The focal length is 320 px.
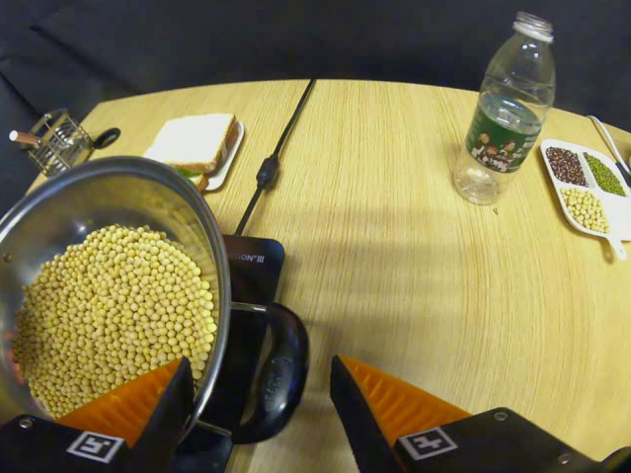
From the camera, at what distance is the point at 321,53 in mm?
453

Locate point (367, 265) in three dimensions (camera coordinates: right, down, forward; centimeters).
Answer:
(4.4, 2.7, 26.1)

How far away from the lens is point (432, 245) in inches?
10.53

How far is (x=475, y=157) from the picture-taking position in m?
0.251

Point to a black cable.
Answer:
(272, 163)

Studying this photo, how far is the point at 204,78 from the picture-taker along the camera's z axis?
0.517m

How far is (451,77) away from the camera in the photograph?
454 millimetres

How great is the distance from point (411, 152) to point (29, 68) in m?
0.848

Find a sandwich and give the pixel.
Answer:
[196,143]

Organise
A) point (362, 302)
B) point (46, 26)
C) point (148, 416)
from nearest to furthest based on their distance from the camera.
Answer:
1. point (148, 416)
2. point (362, 302)
3. point (46, 26)

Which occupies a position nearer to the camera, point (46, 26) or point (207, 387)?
point (207, 387)

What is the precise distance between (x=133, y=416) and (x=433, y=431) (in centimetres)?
9.6

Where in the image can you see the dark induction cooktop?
(257, 263)

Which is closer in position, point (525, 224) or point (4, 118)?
point (525, 224)

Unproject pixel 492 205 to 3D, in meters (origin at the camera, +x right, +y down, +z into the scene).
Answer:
(0.183, -0.033, 0.286)

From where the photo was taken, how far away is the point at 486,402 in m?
0.189

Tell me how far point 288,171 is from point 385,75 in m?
0.321

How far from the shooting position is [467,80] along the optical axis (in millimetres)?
451

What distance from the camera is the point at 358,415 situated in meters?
0.098

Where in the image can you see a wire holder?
(54, 143)

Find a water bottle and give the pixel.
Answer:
[504,122]

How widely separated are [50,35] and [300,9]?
1.745ft

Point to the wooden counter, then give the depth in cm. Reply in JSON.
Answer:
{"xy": [415, 312], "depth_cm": 23.7}
